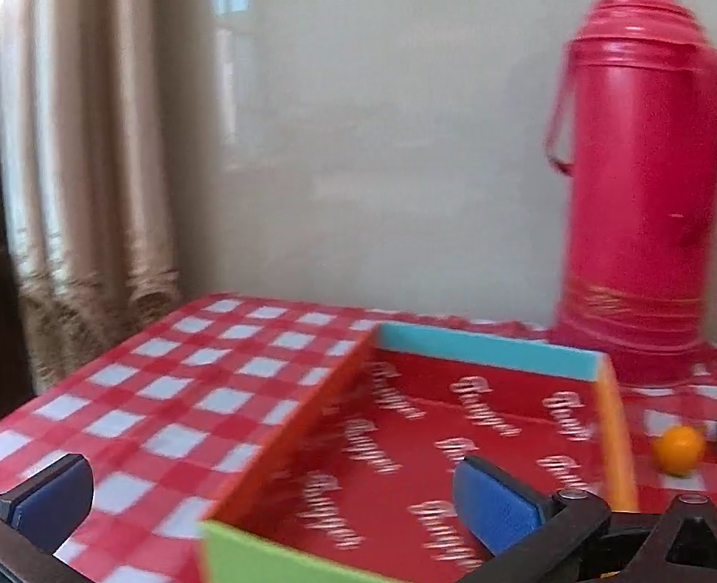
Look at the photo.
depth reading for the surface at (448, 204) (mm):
591
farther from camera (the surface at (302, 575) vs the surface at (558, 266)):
surface at (558, 266)
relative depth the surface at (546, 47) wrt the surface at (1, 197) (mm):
-111
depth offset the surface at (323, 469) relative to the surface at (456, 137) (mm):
-260
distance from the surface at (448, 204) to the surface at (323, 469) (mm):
363
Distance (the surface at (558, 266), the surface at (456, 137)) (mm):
173
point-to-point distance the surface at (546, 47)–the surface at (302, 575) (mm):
542
